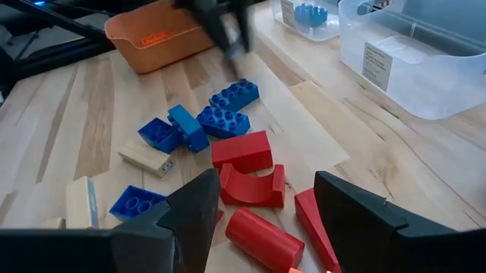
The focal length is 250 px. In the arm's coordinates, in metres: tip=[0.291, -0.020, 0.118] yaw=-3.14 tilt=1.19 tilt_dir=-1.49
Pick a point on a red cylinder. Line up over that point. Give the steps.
Red cylinder: pixel (266, 242)
Going straight down, the gripper lands at: (290, 264)
Offset right in the image ~ -0.017 m
Offset up in the image ~ 0.017 m
Image right, in the arm's axes = (cos(yaw), sin(yaw)) = (cos(-3.14), sin(-3.14)) = (-1.000, -0.002)
Image up, in the arm's axes = (-sin(yaw), cos(yaw)) = (0.002, -1.000)
Move = offset right * image right + offset up * image up = -0.017 * (-1.000, -0.002) + 0.017 * (0.002, -1.000) = (0.017, -0.017) m
New position = tip + move = (0.291, -0.020) + (0.017, -0.017) = (0.308, -0.037) m
Distance to move = sqrt(0.017**2 + (-0.017)**2) = 0.024 m
Lined up already (within 0.02 m)? 0.024 >= 0.02, so no
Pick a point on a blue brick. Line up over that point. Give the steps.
Blue brick: pixel (235, 97)
Going straight down, the gripper lands at: (290, 264)
Offset right in the image ~ -0.048 m
Offset up in the image ~ 0.217 m
Image right, in the arm's axes = (cos(yaw), sin(yaw)) = (cos(-3.14), sin(-3.14)) = (-1.000, -0.002)
Image up, in the arm's axes = (-sin(yaw), cos(yaw)) = (0.002, -1.000)
Move = offset right * image right + offset up * image up = -0.048 * (-1.000, -0.002) + 0.217 * (0.002, -1.000) = (0.048, -0.217) m
New position = tip + move = (0.291, -0.020) + (0.048, -0.217) = (0.339, -0.237) m
Distance to move = sqrt(0.048**2 + (-0.217)**2) = 0.222 m
Lined up already (within 0.02 m)? 0.222 >= 0.02, so no
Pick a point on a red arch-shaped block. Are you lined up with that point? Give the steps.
Red arch-shaped block: pixel (247, 190)
Going straight down, the gripper lands at: (290, 264)
Offset right in the image ~ -0.034 m
Offset up in the image ~ 0.074 m
Image right, in the arm's axes = (cos(yaw), sin(yaw)) = (cos(-3.14), sin(-3.14)) = (-1.000, -0.002)
Image up, in the arm's axes = (-sin(yaw), cos(yaw)) = (0.002, -1.000)
Move = offset right * image right + offset up * image up = -0.034 * (-1.000, -0.002) + 0.074 * (0.002, -1.000) = (0.034, -0.074) m
New position = tip + move = (0.291, -0.020) + (0.034, -0.074) = (0.325, -0.094) m
Distance to move = sqrt(0.034**2 + (-0.074)**2) = 0.081 m
Lined up (within 0.02 m)? 0.081 >= 0.02, so no
